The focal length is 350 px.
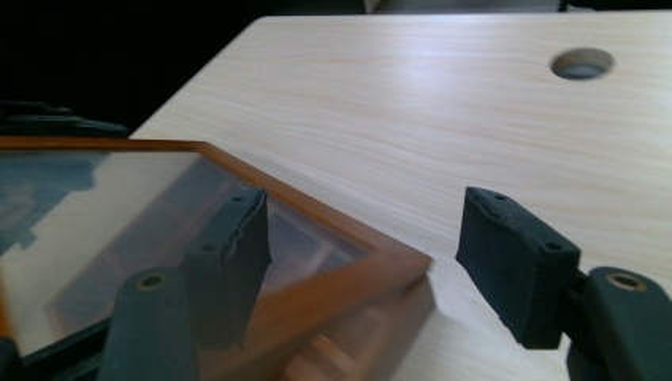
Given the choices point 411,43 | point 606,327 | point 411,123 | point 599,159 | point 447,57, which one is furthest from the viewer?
point 411,43

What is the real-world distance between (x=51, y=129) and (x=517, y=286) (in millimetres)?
359

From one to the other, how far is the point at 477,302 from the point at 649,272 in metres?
0.100

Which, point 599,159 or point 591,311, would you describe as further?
point 599,159

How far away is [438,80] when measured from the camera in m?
0.378

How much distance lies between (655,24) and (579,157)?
178 mm

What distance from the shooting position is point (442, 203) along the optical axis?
0.928 feet

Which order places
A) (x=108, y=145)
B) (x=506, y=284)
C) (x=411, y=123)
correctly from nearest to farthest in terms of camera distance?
(x=506, y=284), (x=108, y=145), (x=411, y=123)

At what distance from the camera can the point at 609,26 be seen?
0.340m

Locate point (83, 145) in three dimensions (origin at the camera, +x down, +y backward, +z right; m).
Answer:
(-0.037, -0.279, -0.206)

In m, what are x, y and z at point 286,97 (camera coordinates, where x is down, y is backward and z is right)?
(-0.123, -0.459, -0.066)

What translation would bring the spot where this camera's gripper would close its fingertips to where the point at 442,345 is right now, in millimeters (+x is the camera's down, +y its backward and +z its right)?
(93, -109, 61)

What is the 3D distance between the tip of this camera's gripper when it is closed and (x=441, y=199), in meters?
0.191

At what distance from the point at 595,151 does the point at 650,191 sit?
4.6 cm

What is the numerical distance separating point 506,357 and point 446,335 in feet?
0.118

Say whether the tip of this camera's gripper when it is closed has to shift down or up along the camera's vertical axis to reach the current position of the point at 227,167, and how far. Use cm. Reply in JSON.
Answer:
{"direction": "up", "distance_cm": 2.7}

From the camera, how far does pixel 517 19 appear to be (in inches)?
15.56

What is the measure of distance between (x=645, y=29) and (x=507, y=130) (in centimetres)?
16.9

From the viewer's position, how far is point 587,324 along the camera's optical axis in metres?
0.066

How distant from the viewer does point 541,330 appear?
76mm

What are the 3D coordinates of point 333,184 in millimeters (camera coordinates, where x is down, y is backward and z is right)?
(-5, -336, -2)

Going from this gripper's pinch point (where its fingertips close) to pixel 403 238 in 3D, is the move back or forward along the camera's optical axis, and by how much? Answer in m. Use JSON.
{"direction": "forward", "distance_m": 0.163}

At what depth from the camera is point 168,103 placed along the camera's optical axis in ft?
1.870

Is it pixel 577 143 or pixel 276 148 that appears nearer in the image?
pixel 577 143

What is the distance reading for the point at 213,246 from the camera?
0.072 meters

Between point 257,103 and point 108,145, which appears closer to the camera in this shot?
point 108,145

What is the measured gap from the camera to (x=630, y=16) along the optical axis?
13.32 inches
